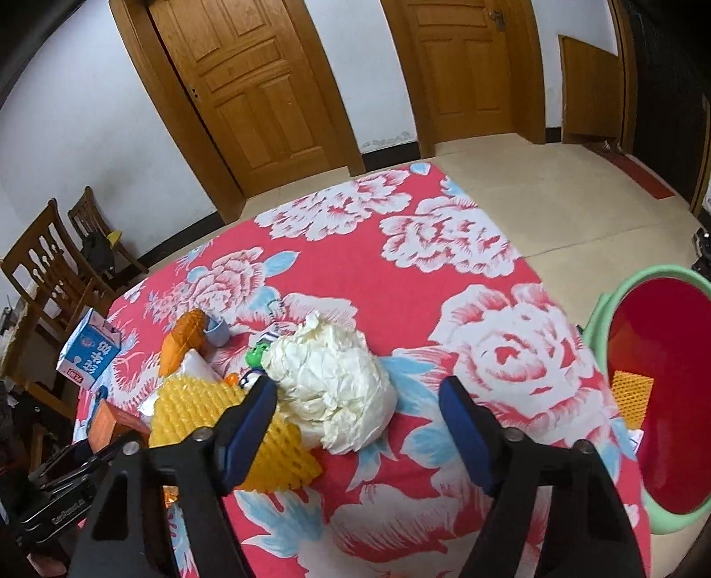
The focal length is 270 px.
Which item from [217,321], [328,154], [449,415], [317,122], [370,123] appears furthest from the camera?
[328,154]

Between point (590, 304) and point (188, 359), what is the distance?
3.312 ft

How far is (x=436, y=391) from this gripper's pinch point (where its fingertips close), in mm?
42

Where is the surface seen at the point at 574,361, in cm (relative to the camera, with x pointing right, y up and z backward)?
(12.2, -2.9, -11.5)

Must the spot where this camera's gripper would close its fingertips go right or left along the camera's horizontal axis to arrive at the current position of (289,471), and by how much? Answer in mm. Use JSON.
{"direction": "left", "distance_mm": 32}

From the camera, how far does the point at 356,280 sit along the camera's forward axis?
0.656 ft

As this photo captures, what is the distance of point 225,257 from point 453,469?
298 millimetres

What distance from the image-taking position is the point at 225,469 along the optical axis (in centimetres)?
6.2

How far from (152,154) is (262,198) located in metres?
0.87

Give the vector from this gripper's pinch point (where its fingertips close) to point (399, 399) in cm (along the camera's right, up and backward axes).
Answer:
(2.2, -1.1, -0.9)

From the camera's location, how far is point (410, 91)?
44.43 inches

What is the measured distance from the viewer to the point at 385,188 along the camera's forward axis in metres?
0.27

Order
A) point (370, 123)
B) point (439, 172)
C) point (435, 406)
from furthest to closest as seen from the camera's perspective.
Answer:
point (370, 123)
point (439, 172)
point (435, 406)

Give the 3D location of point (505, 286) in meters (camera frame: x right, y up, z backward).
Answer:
(0.098, 0.015, -0.159)

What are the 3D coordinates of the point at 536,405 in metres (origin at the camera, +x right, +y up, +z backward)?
(0.092, -0.049, -0.111)

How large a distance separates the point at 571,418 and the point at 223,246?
367 mm

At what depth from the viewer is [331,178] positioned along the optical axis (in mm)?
1580

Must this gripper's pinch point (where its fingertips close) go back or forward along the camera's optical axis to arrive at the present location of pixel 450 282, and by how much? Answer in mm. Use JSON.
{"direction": "forward", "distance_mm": 46}

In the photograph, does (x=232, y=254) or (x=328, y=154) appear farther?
(x=328, y=154)

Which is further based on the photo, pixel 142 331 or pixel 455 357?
pixel 142 331

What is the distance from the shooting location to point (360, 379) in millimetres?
109

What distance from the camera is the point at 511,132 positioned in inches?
58.69

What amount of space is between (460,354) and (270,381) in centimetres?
10.0

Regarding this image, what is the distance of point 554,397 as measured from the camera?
0.11 meters

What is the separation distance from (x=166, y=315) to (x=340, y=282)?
21.4 centimetres

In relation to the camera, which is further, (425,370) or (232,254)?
(232,254)

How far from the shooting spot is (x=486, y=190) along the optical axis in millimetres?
1127
